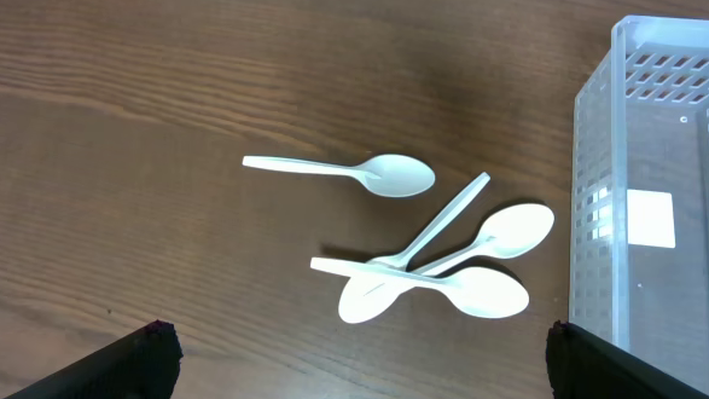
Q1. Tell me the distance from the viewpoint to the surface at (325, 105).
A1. ~14.2 inches

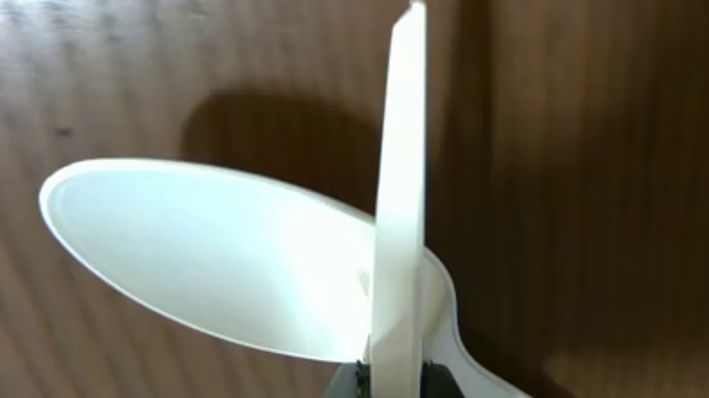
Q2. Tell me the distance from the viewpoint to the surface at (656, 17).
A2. ~2.9 inches

